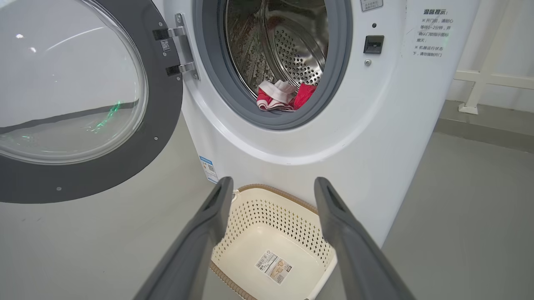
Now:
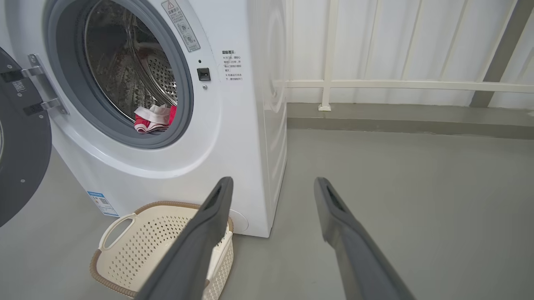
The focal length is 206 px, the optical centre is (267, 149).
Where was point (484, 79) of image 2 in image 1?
out of view
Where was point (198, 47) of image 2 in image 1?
[380, 5]
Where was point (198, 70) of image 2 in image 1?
[367, 38]
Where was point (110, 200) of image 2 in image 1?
[217, 169]
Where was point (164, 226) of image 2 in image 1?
[260, 209]
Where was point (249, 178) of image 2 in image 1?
[387, 191]
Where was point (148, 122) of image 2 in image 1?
[270, 99]
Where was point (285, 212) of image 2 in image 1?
[401, 235]
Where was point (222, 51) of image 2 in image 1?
[425, 11]
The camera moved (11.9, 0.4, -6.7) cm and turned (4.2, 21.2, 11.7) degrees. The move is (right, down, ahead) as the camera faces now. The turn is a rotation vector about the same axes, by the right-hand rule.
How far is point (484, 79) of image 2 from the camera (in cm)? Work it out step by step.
Same point in image 1: out of view, so can't triangulate
Estimated depth ≈ 99.4 cm
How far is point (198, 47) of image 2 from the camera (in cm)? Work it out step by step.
Same point in image 1: (380, 5)
Lens distortion: small
With the camera's turn undone = (380, 5) rotated by (-4.2, -21.2, -11.7) degrees = (267, 28)
Parallax in x = 267 − 198 = 69 px
Pixels from centre = 267 − 267 = 0 px
Depth = (focal length × move right − pixels from centre × move ahead) / parallax = (206 × 11.9 − 0 × (-6.7)) / 69 = (2451.4 − 0) / 69 = 2451.4 / 69 = 35.5 cm
